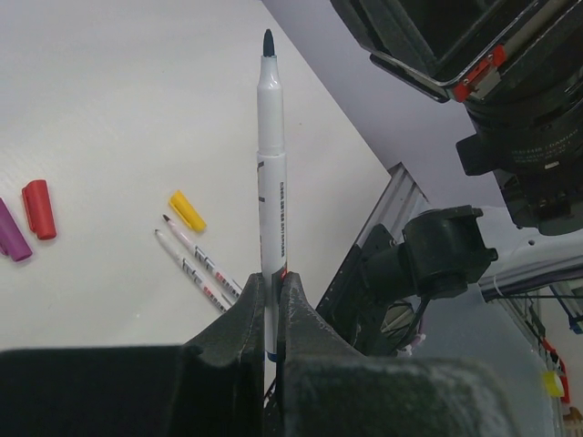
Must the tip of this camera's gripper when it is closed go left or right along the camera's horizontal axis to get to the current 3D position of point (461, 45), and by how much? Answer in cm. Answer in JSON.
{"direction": "right", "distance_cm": 6.0}

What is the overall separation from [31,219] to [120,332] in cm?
9.7

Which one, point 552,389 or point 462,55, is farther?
point 552,389

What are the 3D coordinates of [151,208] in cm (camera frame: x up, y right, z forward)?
(1.1, -12.3, 30.1)

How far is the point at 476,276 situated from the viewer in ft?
1.181

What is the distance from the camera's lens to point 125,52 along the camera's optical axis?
348mm

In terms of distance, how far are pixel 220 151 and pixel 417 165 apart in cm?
41.0

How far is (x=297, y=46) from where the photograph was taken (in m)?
0.625

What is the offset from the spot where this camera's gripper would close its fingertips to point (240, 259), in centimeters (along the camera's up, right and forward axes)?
(-1.1, -4.6, 19.5)

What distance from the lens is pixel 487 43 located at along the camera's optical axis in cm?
11.0

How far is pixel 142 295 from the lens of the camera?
0.268 m

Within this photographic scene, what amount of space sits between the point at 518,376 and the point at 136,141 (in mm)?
768

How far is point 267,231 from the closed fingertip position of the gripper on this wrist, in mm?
32

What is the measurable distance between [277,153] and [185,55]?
14.19 inches

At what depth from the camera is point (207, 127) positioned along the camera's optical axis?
15.08 inches

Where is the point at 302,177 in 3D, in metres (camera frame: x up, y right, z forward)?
(0.057, 0.009, 0.462)

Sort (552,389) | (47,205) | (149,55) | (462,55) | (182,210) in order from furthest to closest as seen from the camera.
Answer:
(552,389)
(149,55)
(182,210)
(47,205)
(462,55)

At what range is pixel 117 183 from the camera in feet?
0.952

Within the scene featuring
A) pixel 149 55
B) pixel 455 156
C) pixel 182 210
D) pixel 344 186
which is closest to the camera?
pixel 182 210

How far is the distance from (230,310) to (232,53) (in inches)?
17.54

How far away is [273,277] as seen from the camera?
13.4cm

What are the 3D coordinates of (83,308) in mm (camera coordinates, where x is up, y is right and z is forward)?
(-59, -144, 238)

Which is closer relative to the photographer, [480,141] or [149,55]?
[480,141]

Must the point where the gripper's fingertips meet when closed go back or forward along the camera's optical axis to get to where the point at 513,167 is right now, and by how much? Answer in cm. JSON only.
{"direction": "forward", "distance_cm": 5.5}

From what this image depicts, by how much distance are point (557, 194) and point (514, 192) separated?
0.025 metres

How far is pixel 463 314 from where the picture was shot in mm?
614

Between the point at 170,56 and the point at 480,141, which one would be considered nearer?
the point at 480,141
